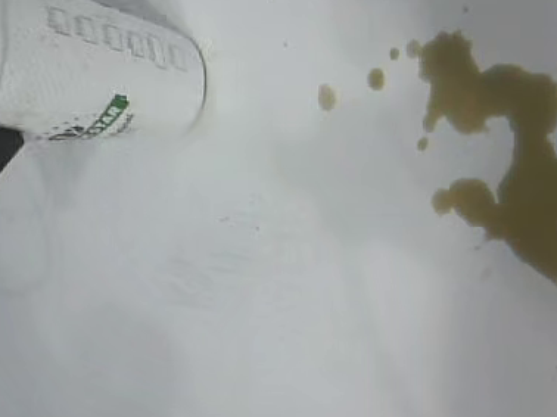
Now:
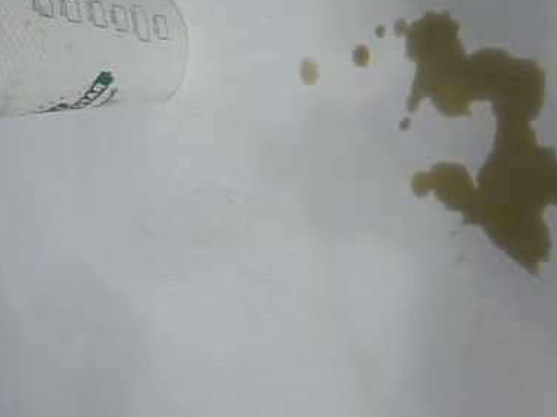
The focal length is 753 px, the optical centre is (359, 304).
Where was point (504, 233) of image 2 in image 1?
[528, 246]
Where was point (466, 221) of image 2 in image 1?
[489, 236]
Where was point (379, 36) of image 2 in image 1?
[393, 58]
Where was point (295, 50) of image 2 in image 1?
[312, 77]
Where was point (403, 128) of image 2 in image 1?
[421, 148]
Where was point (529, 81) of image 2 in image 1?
[544, 95]
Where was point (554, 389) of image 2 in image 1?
out of view
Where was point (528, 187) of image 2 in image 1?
[549, 200]
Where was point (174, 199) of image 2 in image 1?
[200, 228]
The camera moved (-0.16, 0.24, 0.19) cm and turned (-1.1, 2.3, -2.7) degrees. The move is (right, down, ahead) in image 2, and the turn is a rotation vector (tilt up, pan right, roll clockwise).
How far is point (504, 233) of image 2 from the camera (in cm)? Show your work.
Match in image 1: (528, 246)
Lens distortion: small
Corrected for the turn = (528, 246) rotated by (1.1, -2.3, 2.7) degrees = (500, 239)
Disparity in y = 239 − 233 = 6 px, too small to triangulate
Estimated depth ≈ 29.8 cm
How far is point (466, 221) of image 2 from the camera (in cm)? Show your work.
Match in image 1: (489, 236)
Lens distortion: small
Corrected for the turn = (489, 236) rotated by (1.1, -2.3, 2.7) degrees = (462, 227)
Disparity in y = 227 − 221 = 6 px, too small to triangulate
Estimated depth ≈ 30.8 cm
